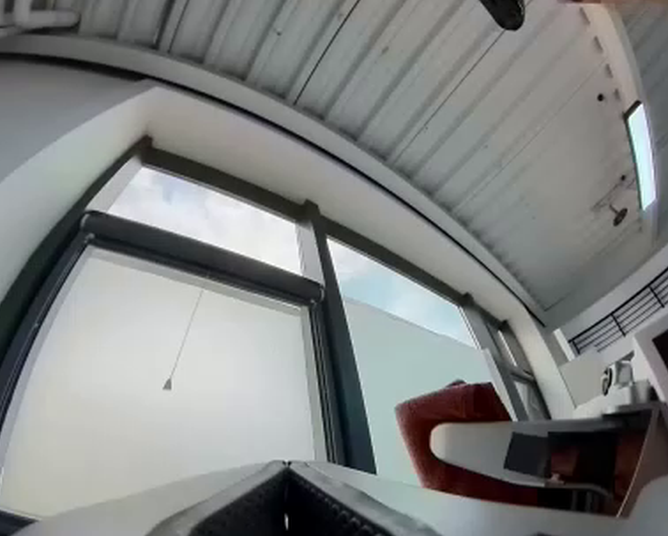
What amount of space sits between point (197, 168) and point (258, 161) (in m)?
0.325

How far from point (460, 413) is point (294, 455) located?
0.662 m

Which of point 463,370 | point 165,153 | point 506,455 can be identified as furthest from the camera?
point 463,370

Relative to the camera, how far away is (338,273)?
1466mm

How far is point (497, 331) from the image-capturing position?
2734mm

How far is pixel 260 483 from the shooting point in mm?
70

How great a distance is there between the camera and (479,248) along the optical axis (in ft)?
7.457

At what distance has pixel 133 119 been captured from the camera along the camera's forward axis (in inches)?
34.96

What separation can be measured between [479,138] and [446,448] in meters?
2.184

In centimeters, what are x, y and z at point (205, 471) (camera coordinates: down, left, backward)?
(46.1, 28.4, -44.8)

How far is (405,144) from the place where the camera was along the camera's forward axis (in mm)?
1768

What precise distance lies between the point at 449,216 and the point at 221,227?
1601 millimetres

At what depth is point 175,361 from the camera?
59.7 centimetres

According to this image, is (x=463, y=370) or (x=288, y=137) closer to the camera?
(x=288, y=137)

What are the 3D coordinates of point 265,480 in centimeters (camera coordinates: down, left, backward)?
(7.4, 2.2, -7.3)

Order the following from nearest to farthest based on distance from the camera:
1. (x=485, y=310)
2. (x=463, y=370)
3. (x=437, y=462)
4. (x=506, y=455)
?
(x=506, y=455)
(x=437, y=462)
(x=463, y=370)
(x=485, y=310)

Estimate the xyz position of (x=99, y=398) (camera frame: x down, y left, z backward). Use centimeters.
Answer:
(27.6, 52.7, -40.9)

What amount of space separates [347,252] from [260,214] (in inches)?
22.94

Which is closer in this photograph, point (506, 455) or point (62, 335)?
point (506, 455)

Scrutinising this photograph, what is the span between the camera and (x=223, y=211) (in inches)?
49.95

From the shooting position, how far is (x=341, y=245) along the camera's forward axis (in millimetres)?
1711

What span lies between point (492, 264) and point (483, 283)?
19.7cm

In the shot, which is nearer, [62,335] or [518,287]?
[62,335]
